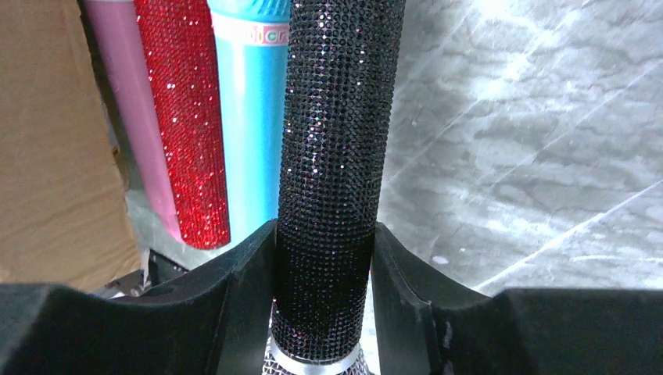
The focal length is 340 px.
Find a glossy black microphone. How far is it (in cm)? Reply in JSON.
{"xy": [344, 30], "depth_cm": 10.0}
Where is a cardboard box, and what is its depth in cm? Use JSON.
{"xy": [67, 242], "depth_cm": 18.2}
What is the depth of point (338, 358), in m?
0.135
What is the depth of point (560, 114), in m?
0.140
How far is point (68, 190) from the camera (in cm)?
17.3
